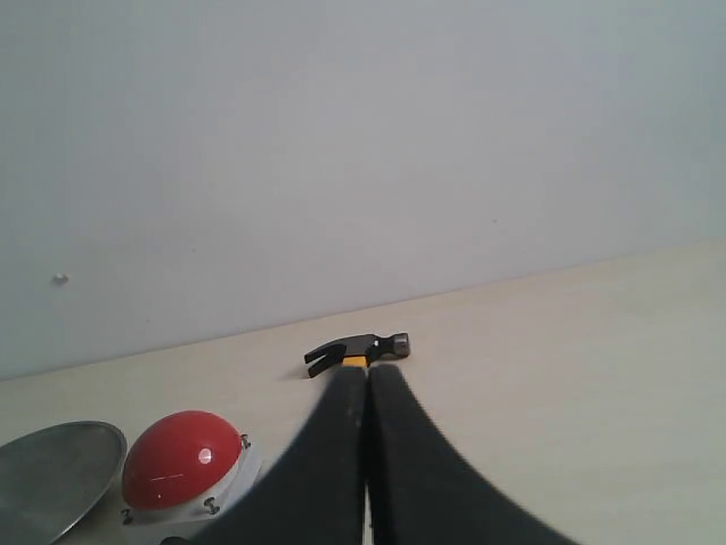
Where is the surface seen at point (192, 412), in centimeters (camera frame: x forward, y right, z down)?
(46.6, -14.0, 11.4)

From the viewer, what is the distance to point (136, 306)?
2.499 feet

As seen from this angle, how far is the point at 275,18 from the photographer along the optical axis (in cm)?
61.0

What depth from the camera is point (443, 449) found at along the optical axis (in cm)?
8.5

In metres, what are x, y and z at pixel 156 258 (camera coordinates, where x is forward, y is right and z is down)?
(0.732, -0.268, -0.019)

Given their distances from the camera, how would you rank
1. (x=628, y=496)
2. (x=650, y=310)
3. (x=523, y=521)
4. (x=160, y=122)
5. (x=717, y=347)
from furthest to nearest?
(x=160, y=122) > (x=650, y=310) > (x=717, y=347) > (x=628, y=496) > (x=523, y=521)

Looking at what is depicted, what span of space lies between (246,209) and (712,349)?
1.680ft

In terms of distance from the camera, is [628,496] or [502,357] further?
[502,357]

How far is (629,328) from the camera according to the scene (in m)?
0.54

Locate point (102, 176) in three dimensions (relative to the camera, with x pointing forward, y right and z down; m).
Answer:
(0.690, -0.321, -0.119)

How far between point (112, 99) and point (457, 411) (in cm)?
51.7

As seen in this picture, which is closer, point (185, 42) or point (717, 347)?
point (717, 347)

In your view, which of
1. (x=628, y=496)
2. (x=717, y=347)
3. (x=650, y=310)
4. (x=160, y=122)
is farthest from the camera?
(x=160, y=122)

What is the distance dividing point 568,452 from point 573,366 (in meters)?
0.11

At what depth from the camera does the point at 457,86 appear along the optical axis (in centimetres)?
62.8

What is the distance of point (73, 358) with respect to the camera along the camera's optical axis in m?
0.80

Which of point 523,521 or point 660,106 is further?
point 660,106

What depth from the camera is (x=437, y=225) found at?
69.8 cm

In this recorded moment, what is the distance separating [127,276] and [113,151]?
0.547 ft

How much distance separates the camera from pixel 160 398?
2.114ft

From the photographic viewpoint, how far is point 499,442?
0.44 m

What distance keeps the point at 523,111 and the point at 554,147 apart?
5.7 centimetres

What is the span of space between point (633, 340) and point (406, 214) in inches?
11.46
